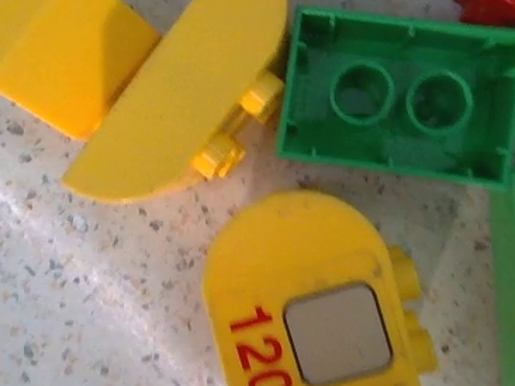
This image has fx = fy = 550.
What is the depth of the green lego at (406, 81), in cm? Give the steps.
True span ≈ 3.1 cm
Edges: (394, 170), (415, 19)
Span in the image = √((415 - 394)² + (170 - 19)²) = 152 px
Depth = focal length × true span / span in the image = 550 × 3.1 / 152 = 11.2 cm
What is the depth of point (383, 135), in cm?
11.9
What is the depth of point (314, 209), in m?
0.107
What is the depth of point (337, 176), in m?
0.137
